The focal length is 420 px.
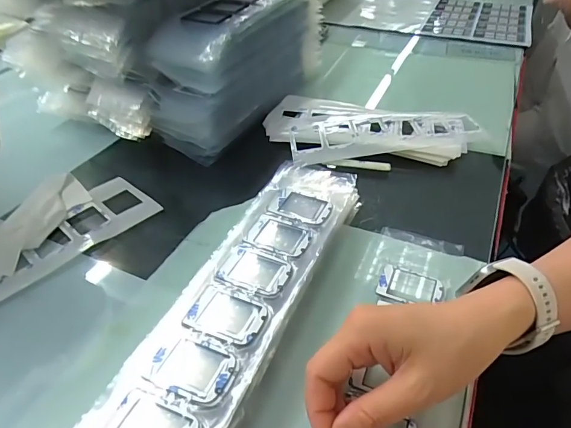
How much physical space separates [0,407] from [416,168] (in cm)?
43.3

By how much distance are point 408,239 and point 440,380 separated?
19.1 cm

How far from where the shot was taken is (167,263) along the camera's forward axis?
15.18 inches

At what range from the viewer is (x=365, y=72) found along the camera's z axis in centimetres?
75.4

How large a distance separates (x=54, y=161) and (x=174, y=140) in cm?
18.8

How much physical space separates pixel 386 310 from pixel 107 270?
263 mm

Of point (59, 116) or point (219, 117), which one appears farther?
point (59, 116)

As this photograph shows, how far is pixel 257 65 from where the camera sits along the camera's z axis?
0.539 meters

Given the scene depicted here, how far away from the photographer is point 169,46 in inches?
18.04

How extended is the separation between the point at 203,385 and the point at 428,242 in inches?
9.51

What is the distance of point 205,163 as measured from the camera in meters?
0.503

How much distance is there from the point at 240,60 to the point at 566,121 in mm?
874

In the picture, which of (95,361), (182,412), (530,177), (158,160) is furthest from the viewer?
(530,177)

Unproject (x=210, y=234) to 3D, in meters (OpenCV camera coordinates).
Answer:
(-0.072, 0.020, 0.406)

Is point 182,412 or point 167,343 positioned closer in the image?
point 182,412

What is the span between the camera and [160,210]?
0.440 meters

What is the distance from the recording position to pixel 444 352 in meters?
0.221

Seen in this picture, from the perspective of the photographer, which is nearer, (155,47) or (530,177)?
(155,47)

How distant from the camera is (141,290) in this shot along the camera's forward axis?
367mm

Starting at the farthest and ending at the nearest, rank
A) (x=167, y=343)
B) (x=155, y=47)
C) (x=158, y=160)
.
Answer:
(x=158, y=160), (x=155, y=47), (x=167, y=343)

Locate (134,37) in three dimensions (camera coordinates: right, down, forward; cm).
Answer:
(-16.1, -18.9, 45.5)

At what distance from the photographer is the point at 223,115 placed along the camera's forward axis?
0.489 m

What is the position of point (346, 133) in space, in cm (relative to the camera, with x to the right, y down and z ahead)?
(7.4, -9.8, 50.2)
